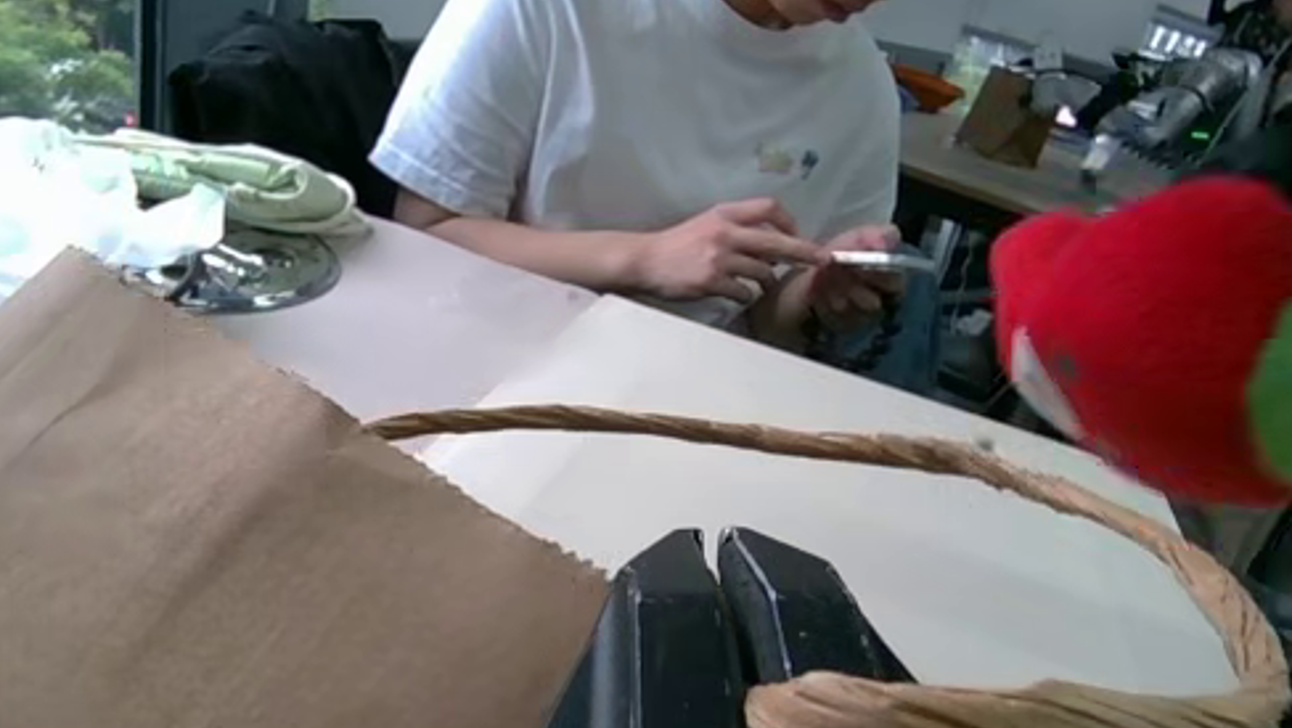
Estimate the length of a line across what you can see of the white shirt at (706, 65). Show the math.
Real span: about 42.5 cm
Edges: (418, 54), (889, 72)
Span in the image = sqrt((889 - 418)^2 + (72 - 54)^2) = 471 px
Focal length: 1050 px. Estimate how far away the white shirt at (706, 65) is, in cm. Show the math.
Depth = focal length * real span / span in the image = 1050 * 42.5 / 471 = 94.7 cm
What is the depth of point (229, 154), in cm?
63.8
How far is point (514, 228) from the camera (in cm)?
88.3
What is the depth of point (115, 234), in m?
0.496
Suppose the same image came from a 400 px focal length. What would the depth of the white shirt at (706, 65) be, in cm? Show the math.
Depth = focal length * real span / span in the image = 400 * 42.5 / 471 = 36.1 cm
